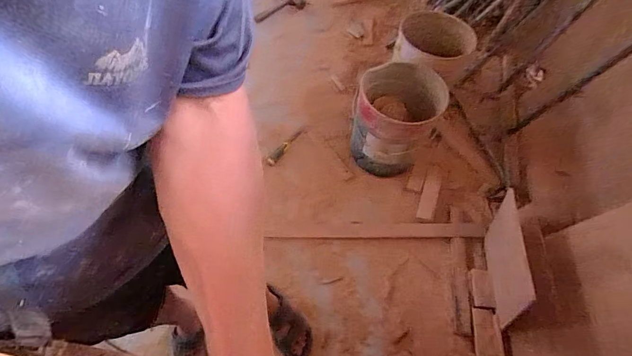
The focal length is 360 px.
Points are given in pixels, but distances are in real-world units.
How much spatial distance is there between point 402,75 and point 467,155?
52.2cm

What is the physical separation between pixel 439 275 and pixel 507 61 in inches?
47.01

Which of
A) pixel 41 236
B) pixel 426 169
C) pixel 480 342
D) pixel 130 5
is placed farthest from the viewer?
pixel 426 169

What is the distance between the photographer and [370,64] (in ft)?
6.269

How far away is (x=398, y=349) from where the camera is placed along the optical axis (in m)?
1.167

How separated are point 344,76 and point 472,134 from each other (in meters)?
0.696

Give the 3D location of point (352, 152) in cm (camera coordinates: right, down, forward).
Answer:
(15.4, -10.6, 151.1)

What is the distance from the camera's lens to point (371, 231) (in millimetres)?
1463

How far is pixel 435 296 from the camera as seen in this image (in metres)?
1.289

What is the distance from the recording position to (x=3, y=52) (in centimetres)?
16.6

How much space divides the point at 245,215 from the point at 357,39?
1.948 meters

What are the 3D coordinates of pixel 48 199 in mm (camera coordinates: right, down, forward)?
(-168, 13, 226)

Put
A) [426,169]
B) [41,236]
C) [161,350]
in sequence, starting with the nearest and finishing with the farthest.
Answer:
[41,236] → [161,350] → [426,169]

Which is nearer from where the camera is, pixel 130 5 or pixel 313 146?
pixel 130 5

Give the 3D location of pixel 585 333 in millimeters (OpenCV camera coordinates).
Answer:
(647, 372, 865)

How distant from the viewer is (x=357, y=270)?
132.3 cm

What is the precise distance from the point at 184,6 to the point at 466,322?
1.306 m

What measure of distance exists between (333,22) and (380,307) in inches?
61.69

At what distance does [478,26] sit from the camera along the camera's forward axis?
1982mm

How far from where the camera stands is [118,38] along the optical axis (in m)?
0.206

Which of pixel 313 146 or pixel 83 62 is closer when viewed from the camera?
pixel 83 62

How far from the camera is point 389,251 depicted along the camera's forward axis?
4.601ft

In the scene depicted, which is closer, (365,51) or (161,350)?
(161,350)
